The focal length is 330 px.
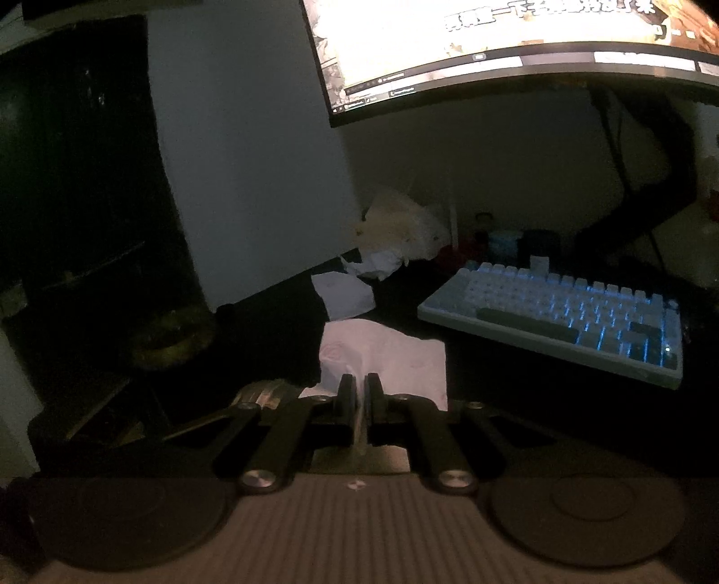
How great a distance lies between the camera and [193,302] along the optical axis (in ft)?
3.759

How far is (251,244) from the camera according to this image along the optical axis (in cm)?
118.0

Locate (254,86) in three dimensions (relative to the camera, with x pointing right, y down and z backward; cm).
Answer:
(-31.6, -65.8, -85.1)

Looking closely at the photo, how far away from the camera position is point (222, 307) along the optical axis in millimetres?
516

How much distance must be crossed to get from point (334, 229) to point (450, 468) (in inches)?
34.29

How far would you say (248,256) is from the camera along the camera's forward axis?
3.899ft

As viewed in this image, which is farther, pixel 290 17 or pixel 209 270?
pixel 209 270

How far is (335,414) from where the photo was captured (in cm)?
9.0

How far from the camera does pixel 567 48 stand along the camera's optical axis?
18.3 centimetres

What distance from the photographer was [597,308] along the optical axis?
0.293m

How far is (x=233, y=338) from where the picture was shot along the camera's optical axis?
0.436 meters

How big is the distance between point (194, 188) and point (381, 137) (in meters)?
0.705

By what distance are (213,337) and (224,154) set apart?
0.871 metres

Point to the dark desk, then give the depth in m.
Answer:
(516, 404), 0.244 m

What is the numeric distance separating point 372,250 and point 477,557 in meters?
0.558

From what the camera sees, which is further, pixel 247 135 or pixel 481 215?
pixel 247 135

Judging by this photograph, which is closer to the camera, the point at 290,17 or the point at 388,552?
the point at 388,552

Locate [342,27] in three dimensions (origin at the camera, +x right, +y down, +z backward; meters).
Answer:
(-0.018, -0.333, -0.311)
